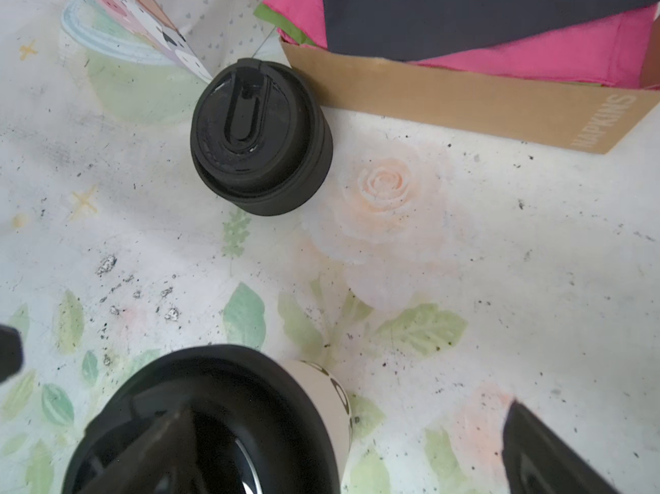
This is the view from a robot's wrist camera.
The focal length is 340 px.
Prompt: am I lined up on the black lid at pixel (261, 134) to within 2 in
Reply YES or NO.
Response: NO

Prompt: am I lined up on the cardboard box at pixel (570, 115) to within 2 in
Reply YES or NO.
Response: NO

